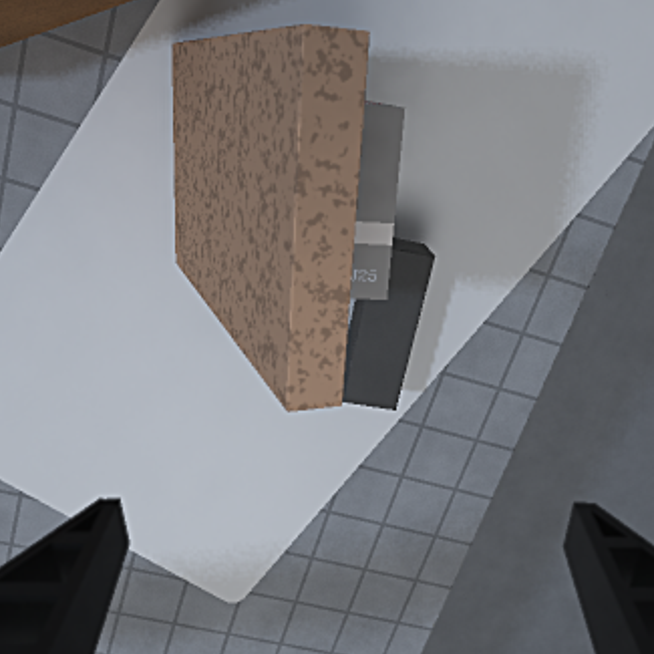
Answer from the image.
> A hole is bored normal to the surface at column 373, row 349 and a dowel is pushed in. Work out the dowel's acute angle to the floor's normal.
0 degrees
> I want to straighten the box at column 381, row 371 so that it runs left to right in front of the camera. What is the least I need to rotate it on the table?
79 degrees
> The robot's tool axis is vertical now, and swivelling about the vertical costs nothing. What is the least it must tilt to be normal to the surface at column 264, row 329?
72 degrees
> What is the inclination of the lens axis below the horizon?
71 degrees
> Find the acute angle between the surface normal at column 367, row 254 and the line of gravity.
0 degrees
